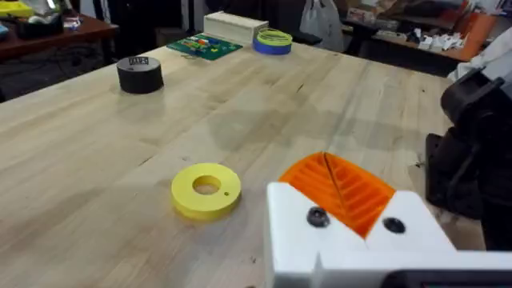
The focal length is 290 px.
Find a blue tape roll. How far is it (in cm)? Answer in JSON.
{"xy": [266, 49], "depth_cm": 84.4}
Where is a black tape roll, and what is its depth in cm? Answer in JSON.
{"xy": [139, 69], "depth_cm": 57.2}
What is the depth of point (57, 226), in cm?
32.0
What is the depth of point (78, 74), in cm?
248.4
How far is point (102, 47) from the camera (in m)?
2.45
